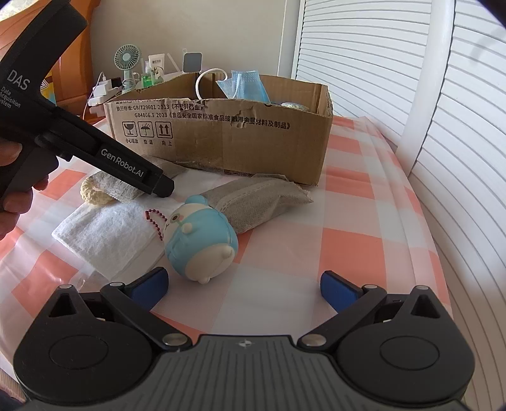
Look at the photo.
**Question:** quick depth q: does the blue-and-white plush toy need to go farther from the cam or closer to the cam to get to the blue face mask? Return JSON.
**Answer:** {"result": "farther"}

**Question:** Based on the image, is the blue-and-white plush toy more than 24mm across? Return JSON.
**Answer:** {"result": true}

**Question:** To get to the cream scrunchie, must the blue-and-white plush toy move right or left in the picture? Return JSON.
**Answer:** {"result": "left"}

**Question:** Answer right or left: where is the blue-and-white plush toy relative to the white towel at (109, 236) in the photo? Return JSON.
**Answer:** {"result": "right"}

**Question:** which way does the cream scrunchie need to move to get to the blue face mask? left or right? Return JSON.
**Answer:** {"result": "right"}

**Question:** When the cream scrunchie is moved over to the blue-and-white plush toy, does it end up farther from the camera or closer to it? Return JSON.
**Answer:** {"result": "closer"}

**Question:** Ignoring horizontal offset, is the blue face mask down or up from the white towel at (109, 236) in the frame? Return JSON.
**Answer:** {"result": "up"}

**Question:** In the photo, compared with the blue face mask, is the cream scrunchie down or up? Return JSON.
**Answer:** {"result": "down"}

